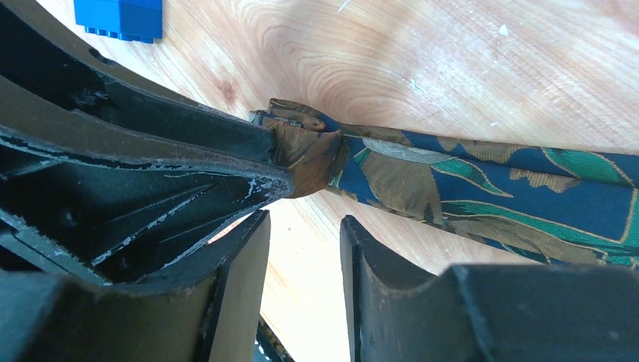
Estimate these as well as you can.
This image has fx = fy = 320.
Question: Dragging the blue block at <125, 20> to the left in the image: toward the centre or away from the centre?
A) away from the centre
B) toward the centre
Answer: A) away from the centre

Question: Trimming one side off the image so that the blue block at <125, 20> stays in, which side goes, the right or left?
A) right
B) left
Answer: A) right

